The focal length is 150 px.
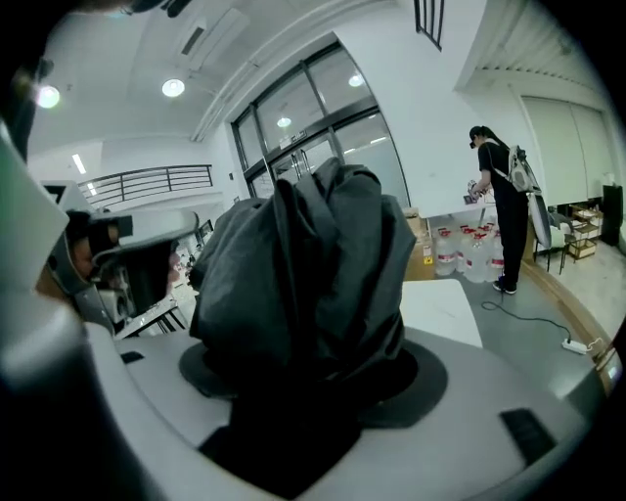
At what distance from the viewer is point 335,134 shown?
2.290 m

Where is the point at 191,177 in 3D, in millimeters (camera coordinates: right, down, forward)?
(-3666, -2168, 3526)

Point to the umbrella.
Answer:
(303, 263)

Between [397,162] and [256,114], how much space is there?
3.572 m

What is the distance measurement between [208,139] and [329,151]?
14.066 feet

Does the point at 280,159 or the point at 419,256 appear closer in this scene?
the point at 419,256

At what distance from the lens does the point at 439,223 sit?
1465 millimetres

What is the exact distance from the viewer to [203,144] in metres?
3.762

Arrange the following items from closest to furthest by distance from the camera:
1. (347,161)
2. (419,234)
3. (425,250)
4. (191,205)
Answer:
(425,250) < (419,234) < (347,161) < (191,205)

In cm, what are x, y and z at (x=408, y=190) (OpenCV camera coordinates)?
(148.2, -89.1, 194.1)

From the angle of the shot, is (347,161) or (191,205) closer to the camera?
(347,161)

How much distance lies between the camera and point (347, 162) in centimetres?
242.5

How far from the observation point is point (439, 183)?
5.149 ft

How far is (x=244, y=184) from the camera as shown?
3729 millimetres

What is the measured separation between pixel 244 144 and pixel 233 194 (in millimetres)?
1469

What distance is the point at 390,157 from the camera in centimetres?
202.0

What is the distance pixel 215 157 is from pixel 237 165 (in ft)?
3.687

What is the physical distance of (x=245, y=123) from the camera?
3182 mm
